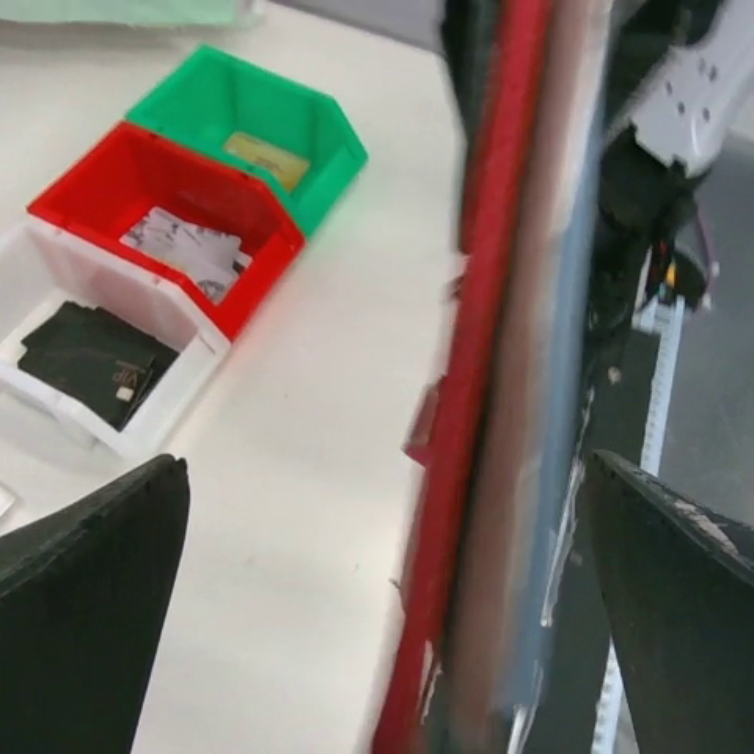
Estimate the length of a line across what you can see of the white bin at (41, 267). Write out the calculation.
Real span ≈ 12.3 cm
Edges: (26, 403), (122, 261)
Span in the image = √((122 − 26)² + (403 − 261)²) = 171 px
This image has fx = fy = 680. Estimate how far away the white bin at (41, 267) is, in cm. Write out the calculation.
Depth = focal length × real span ÷ span in the image = 680 × 12.3 ÷ 171 = 48.9 cm
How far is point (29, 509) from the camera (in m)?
0.482
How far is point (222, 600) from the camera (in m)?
0.467
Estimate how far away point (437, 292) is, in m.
0.614
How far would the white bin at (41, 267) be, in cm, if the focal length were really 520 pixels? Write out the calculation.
Depth = focal length × real span ÷ span in the image = 520 × 12.3 ÷ 171 = 37.4 cm
